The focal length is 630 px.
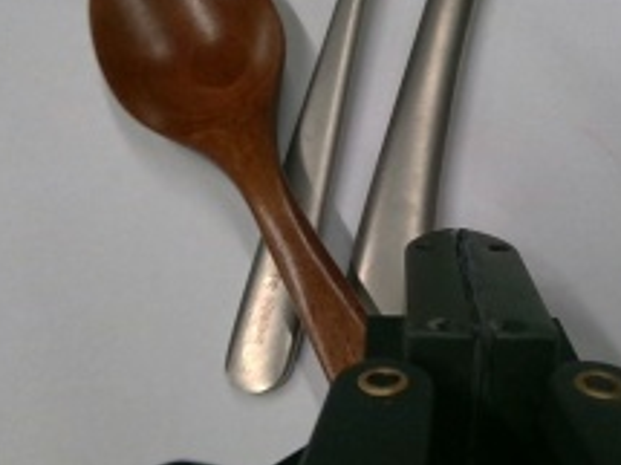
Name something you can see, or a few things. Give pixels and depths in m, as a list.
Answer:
- brown wooden spoon [192,24]: 0.135 m
- steel knife [426,131]: 0.127 m
- steel fork [322,148]: 0.135 m

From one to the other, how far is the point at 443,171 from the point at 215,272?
5.1 cm

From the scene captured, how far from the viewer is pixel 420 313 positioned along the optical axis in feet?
0.25

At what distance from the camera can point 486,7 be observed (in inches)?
5.48

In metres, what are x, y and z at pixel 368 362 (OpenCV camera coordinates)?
(0.007, 0.015, 0.072)

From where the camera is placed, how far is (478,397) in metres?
0.07

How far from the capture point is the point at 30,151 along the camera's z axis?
15.8 centimetres

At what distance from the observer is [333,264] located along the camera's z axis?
12.3cm

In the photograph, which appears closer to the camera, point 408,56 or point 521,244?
point 521,244

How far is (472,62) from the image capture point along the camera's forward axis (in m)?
0.14

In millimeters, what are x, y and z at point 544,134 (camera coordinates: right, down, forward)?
(48, -20, 123)

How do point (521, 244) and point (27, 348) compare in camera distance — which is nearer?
point (521, 244)

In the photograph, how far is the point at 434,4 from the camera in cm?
13.9

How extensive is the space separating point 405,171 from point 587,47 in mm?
49

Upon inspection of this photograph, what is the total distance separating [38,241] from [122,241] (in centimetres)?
2.0

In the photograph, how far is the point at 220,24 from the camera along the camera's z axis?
0.14 meters
